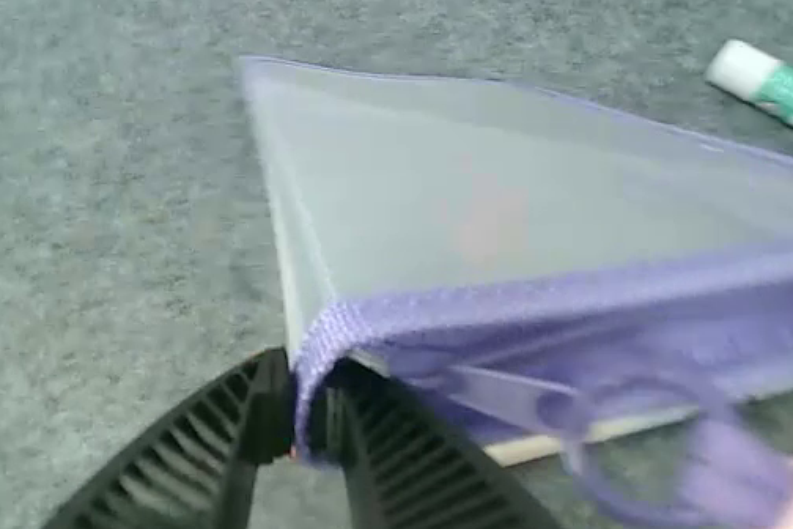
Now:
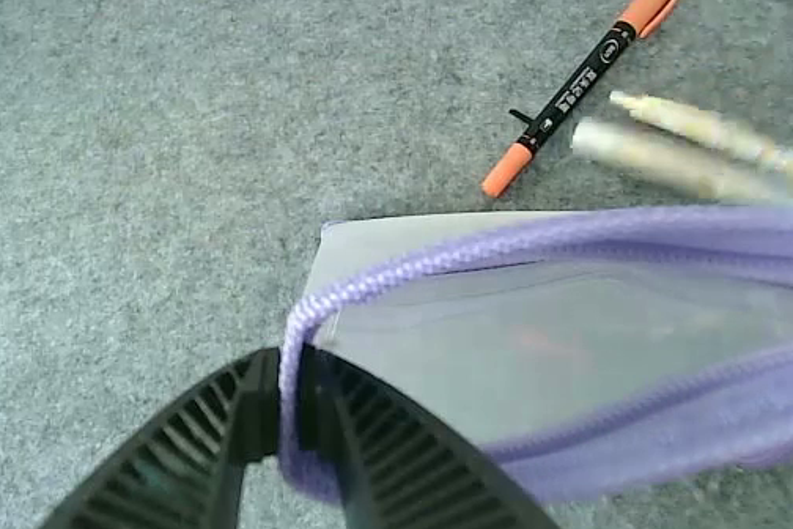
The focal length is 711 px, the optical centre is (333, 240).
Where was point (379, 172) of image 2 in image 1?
hidden
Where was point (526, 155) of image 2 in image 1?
hidden
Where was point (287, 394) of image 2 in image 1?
moved
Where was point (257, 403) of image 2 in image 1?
on the gripper
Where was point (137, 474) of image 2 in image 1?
on the gripper
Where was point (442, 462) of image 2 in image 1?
on the gripper
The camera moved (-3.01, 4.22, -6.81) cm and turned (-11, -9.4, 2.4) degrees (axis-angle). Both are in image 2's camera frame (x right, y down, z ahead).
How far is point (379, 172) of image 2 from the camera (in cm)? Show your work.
Match in image 1: hidden, so can't triangulate
Depth ≈ 28.7 cm
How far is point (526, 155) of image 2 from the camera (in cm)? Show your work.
Match in image 1: hidden, so can't triangulate
Depth ≈ 27.4 cm
